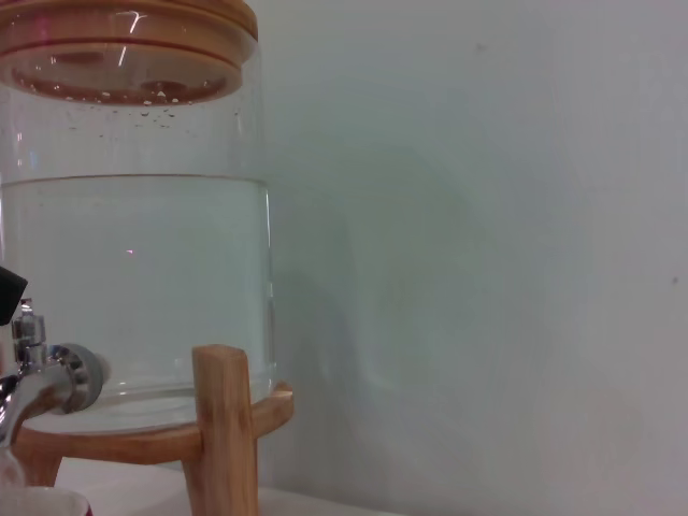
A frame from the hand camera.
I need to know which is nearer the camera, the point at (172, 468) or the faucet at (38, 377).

the faucet at (38, 377)

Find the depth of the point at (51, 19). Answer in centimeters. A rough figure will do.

approx. 31 centimeters

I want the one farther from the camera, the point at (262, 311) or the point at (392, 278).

the point at (392, 278)

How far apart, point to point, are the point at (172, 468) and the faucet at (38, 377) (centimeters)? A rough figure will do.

approx. 33 centimeters

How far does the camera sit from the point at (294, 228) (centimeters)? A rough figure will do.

approx. 50 centimeters

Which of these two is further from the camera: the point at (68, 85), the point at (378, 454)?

the point at (378, 454)

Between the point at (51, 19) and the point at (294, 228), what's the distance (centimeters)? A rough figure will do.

approx. 23 centimeters

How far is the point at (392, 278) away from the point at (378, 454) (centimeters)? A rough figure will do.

approx. 13 centimeters

